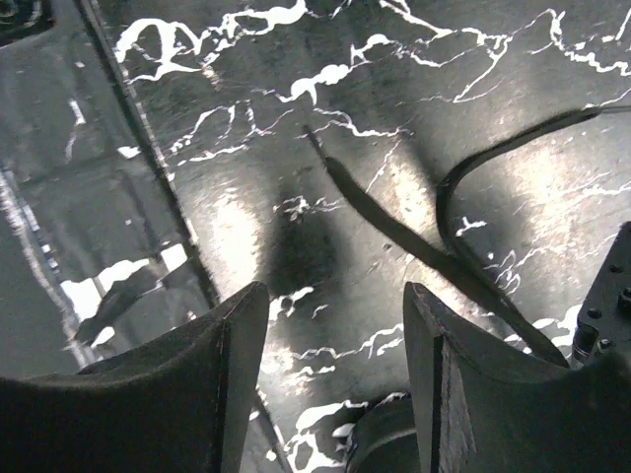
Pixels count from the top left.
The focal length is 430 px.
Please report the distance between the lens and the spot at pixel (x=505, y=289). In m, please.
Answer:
roughly 0.218 metres
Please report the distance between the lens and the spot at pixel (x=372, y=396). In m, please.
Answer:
roughly 0.227 metres
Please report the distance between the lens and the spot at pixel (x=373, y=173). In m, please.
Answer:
roughly 0.210 metres
